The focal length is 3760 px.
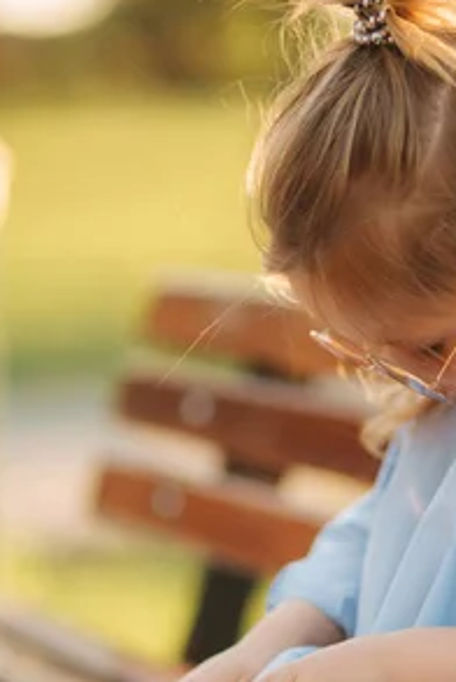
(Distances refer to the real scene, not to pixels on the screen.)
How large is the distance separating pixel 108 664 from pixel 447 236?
211 centimetres

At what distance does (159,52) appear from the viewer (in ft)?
80.0

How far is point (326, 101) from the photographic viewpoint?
3.24m

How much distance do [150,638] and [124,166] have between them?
20295mm

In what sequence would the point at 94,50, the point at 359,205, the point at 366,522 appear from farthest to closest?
the point at 94,50 > the point at 366,522 > the point at 359,205

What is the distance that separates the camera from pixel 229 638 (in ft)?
18.6

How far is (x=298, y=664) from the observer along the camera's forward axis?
3.34 metres

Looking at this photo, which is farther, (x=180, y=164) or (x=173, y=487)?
(x=180, y=164)

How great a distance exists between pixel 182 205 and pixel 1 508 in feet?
47.3

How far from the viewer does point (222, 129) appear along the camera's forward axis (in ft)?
89.3

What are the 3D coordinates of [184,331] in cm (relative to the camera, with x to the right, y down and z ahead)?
(-7, -1, 579)

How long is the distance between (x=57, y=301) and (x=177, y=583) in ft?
49.7

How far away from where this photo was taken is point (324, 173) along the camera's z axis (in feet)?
10.4

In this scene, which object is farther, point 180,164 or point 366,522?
point 180,164

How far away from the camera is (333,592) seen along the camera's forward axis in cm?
383

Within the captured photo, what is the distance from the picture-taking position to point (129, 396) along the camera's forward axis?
6.07 m

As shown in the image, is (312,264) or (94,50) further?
(94,50)

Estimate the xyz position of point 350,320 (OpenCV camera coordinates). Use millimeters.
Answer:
(106, -18, 3273)

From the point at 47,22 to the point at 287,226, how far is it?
20501 mm

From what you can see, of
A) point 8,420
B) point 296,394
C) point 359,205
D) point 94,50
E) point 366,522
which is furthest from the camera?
point 94,50

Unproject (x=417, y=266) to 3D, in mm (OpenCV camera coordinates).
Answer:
(159, -63, 3167)

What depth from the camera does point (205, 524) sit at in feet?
18.2

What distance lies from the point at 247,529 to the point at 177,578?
17.1 feet
